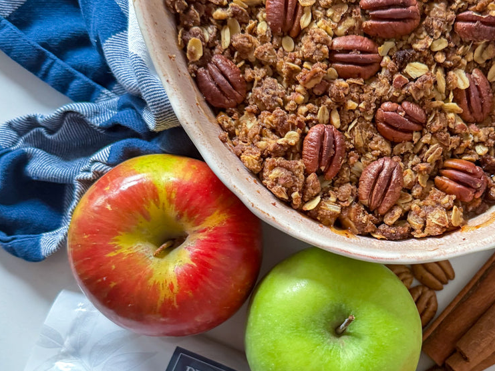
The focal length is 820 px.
The span of the red and yellow apple @ (163, 246) from edge to edge is 7.9 cm.
The camera sees the green apple @ (332, 336) at a depth of 33.3 cm.
